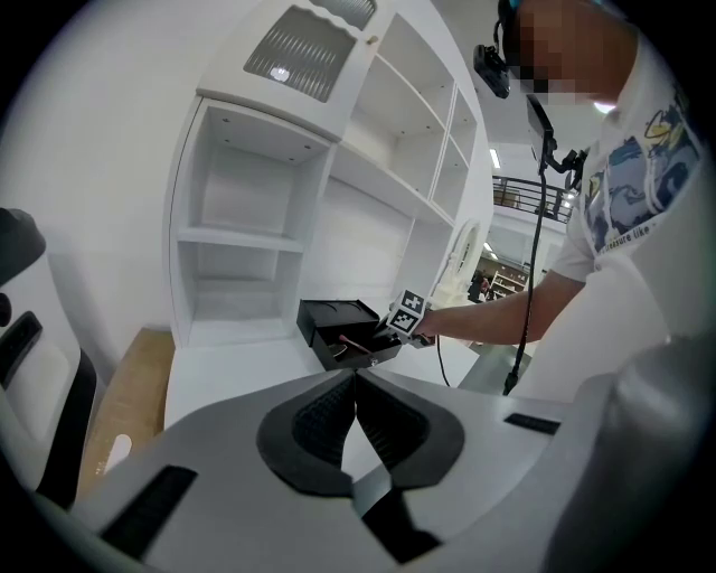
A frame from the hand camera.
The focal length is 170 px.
Q1. From this vantage point, how far off is the box at 337,319? Tell me briefly.
A1. It's roughly 49.2 centimeters from the lens.

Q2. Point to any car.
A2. The camera can't see the car from here.

Q3. Is the point at 284,181 more in the foreground than the point at 229,174?
A3. nope

